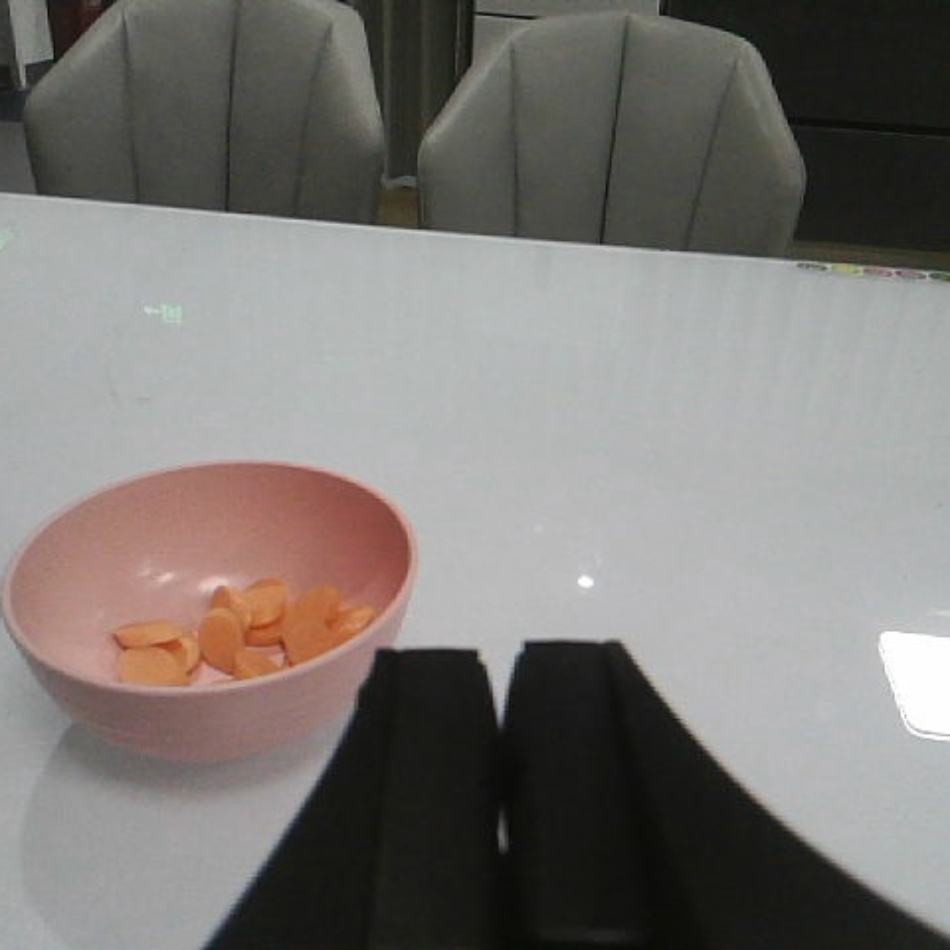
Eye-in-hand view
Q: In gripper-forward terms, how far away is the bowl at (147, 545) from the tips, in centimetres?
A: 24.2 cm
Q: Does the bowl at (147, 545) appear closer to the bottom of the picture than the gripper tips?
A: no
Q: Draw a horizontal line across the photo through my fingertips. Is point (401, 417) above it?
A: yes
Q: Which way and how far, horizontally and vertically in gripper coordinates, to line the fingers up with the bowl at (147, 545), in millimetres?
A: 132 mm to the left; 95 mm down
